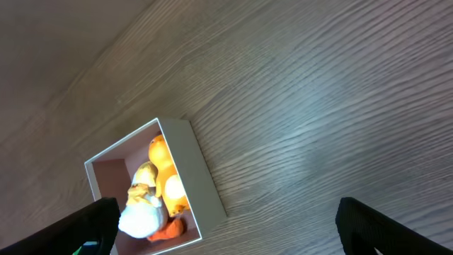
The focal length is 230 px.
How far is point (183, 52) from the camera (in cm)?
45.4
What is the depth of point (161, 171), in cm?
39.7
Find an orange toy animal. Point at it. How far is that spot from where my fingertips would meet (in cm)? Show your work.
Where the fingertips would meet: at (223, 211), depth ~ 9.5 cm
Orange toy animal: at (168, 184), depth ~ 37.0 cm
Forward = object depth - fingertip depth = 37.0 - 9.5 = 27.5 cm
Right of the fingertips ~ -9.0 cm
Down from the fingertips ~ 5.9 cm
Total distance = sqrt(forward**2 + right**2 + down**2) = sqrt(27.5**2 + (-9.0)**2 + 5.9**2) = 29.5 cm
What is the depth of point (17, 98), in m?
0.577
